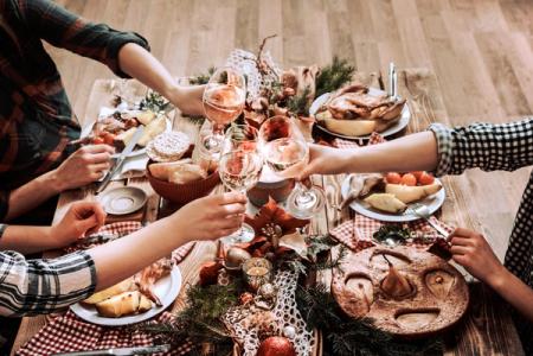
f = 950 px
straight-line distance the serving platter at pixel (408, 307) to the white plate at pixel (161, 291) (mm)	588
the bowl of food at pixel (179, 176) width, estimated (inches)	7
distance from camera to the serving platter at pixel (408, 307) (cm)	217
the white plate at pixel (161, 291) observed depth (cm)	228
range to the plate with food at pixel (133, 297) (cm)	225
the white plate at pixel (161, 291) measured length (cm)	24
